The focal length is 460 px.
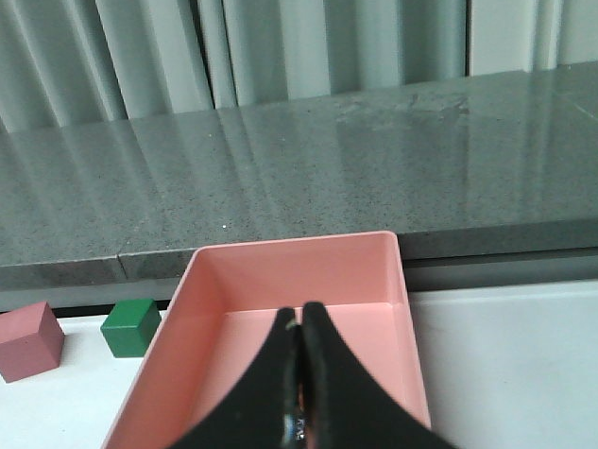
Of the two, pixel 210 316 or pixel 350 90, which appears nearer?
pixel 210 316

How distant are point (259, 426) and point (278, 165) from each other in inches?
28.26

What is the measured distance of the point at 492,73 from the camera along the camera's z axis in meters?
1.066

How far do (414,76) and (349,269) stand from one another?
2.382 ft

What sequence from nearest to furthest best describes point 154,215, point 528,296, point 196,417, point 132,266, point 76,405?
1. point 196,417
2. point 76,405
3. point 528,296
4. point 132,266
5. point 154,215

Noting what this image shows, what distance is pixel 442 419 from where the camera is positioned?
17.22 inches

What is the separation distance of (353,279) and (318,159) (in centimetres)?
27.7

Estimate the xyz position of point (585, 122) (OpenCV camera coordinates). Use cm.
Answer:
(45.6, -16.3, 74.6)

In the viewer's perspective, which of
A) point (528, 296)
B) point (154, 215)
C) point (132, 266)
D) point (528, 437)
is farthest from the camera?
point (154, 215)

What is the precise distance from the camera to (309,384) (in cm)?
8.9

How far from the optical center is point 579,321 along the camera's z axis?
1.681ft

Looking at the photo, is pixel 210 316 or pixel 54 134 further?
pixel 54 134

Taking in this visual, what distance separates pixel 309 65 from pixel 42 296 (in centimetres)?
76.7

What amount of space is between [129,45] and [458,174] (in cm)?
85.1

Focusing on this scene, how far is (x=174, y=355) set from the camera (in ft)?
1.510

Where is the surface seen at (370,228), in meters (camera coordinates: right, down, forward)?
(0.086, 0.004, 0.558)

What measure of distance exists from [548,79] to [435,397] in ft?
2.598

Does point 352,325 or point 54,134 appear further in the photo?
point 54,134

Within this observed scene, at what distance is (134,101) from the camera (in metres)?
1.163

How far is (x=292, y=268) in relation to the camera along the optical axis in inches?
21.97

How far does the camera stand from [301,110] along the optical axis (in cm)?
104.0

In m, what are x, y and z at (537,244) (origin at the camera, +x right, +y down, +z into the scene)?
(0.270, 0.022, 0.534)

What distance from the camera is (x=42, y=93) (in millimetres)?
1187
